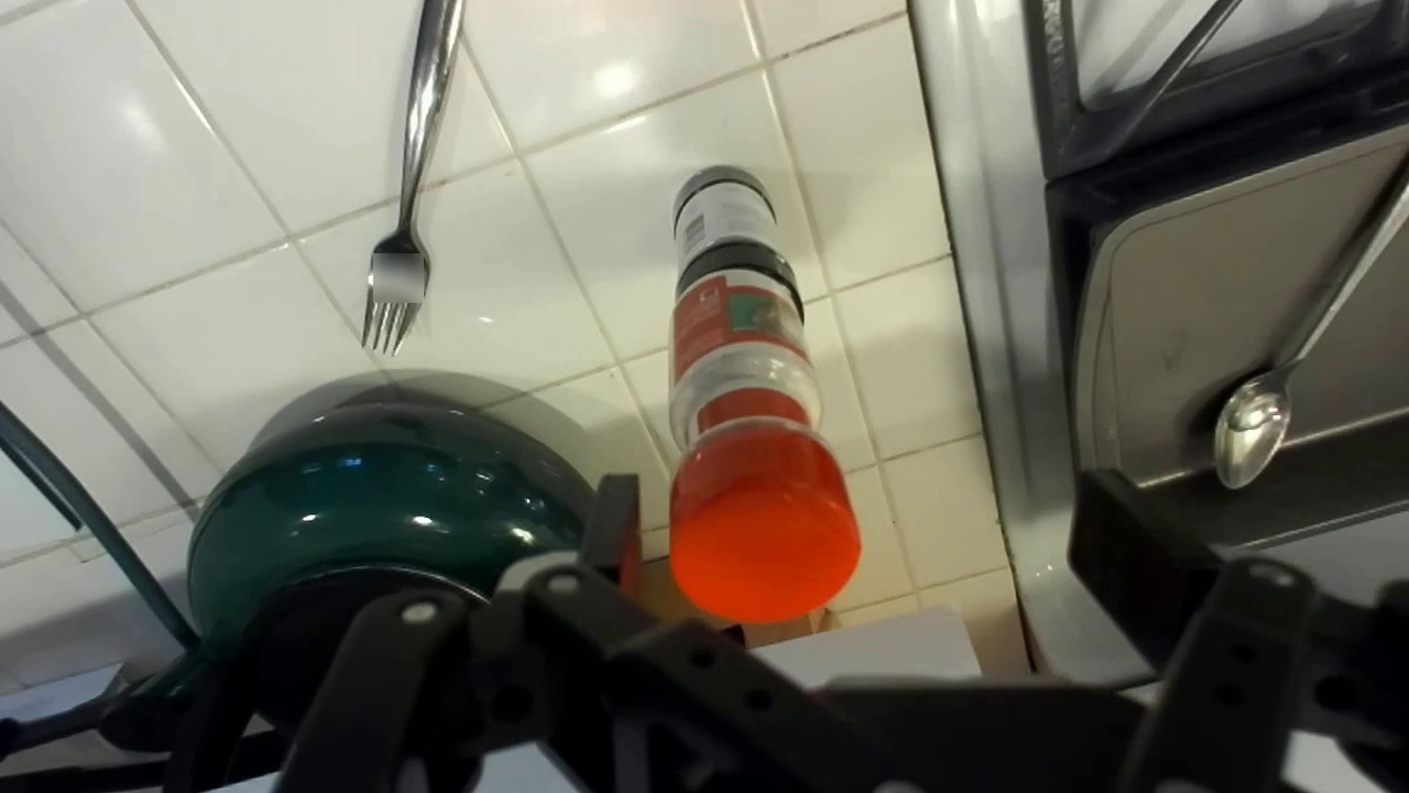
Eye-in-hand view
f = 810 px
Q: need width of the red cap
(Unit: inches)
A: about 1.7in
